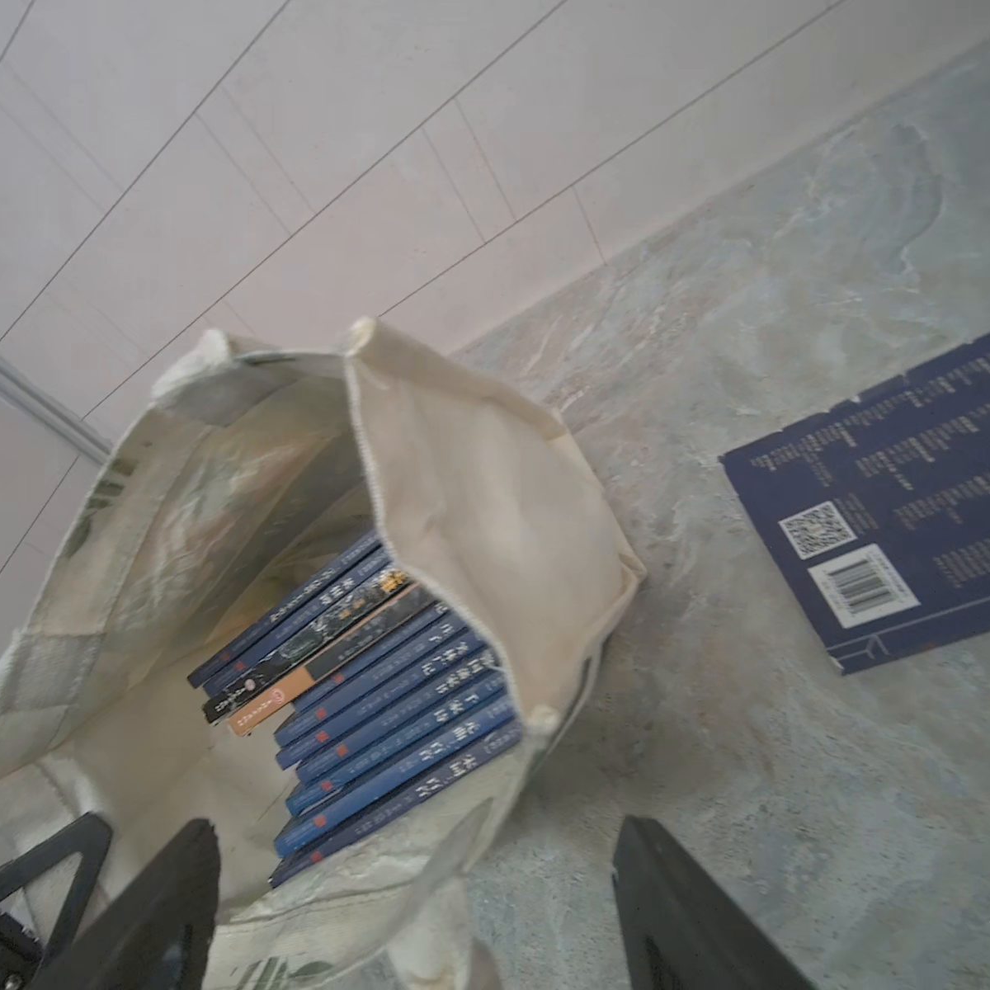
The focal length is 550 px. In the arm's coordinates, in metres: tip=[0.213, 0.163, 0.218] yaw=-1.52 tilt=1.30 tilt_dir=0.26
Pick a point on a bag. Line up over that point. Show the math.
Bag: at (212, 551)
Where the gripper would land: (749, 982)
Offset right in the image ≈ -0.142 m
Offset up in the image ≈ 0.145 m
Image right, in the arm's axes = (cos(yaw), sin(yaw)) = (cos(-1.52), sin(-1.52)) = (0.051, -0.999)
Image up, in the arm's axes = (-sin(yaw), cos(yaw)) = (0.999, 0.051)
Move = offset right × image right + offset up × image up = -0.142 × (0.051, -0.999) + 0.145 × (0.999, 0.051) = (0.138, 0.149) m
New position = tip + move = (0.213, 0.163) + (0.138, 0.149) = (0.351, 0.312) m
Length of the move = √(0.138² + 0.149²) = 0.203 m
Already lined up (within 0.02 m)? 0.203 ≥ 0.02, so no
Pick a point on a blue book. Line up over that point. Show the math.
Blue book: at (371, 819)
Where the gripper would land: (749, 982)
Offset right in the image ≈ -0.126 m
Offset up in the image ≈ 0.057 m
Image right, in the arm's axes = (cos(yaw), sin(yaw)) = (cos(-1.52), sin(-1.52)) = (0.051, -0.999)
Image up, in the arm's axes = (-sin(yaw), cos(yaw)) = (0.999, 0.051)
Move = offset right × image right + offset up × image up = -0.126 × (0.051, -0.999) + 0.057 × (0.999, 0.051) = (0.051, 0.129) m
New position = tip + move = (0.213, 0.163) + (0.051, 0.129) = (0.264, 0.292) m
Length of the move = √(0.051² + 0.129²) = 0.139 m
Already lined up (within 0.02 m)? 0.139 ≥ 0.02, so no
